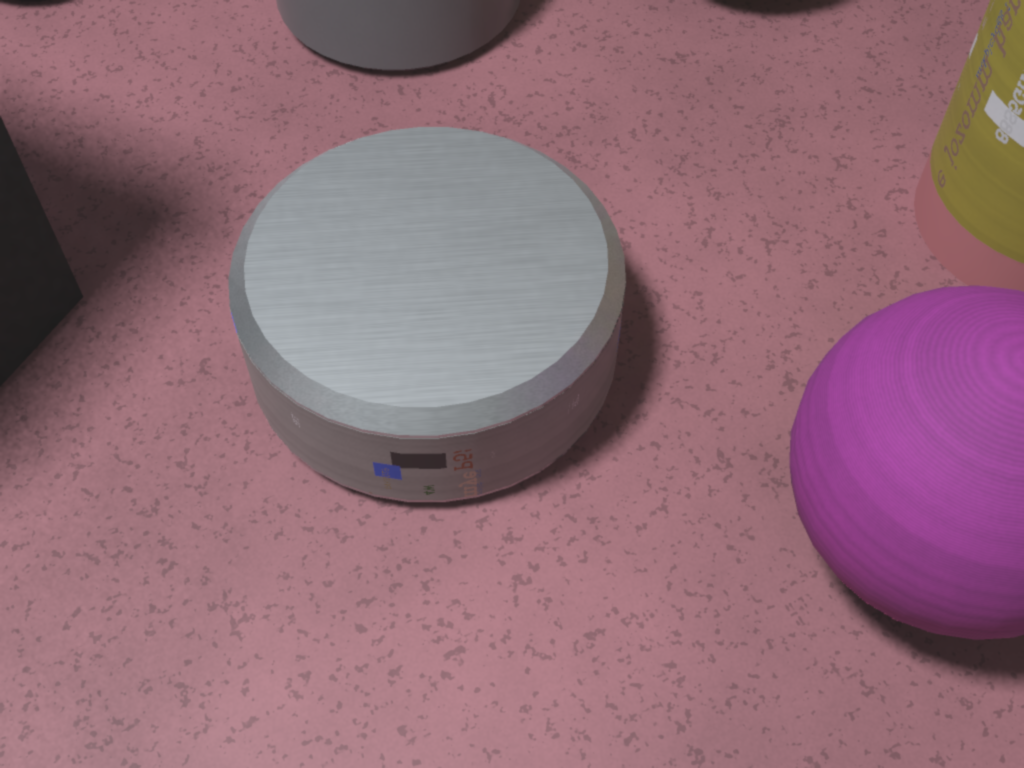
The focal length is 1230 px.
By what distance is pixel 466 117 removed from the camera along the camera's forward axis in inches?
13.16

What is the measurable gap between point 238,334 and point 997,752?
17.1 centimetres

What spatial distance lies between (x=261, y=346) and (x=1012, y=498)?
0.143m

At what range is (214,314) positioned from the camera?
0.296 metres

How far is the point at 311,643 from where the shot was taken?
24.9 cm

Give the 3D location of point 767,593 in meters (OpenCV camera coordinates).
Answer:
(0.053, 0.043, 0.256)

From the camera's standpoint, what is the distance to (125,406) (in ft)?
0.923

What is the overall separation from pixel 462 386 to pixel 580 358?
0.082 ft

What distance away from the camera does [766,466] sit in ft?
0.896

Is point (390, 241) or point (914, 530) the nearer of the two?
point (914, 530)

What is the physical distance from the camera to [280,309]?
25.3cm

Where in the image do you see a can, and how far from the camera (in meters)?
[429, 312], 0.253 meters

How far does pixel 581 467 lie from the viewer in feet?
0.895

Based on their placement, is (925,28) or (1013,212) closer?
(1013,212)

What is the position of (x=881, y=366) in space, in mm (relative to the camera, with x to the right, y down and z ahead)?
(65, -3, 217)

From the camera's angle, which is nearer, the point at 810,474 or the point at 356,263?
the point at 810,474

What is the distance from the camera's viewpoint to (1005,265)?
290 millimetres

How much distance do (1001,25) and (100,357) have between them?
213mm
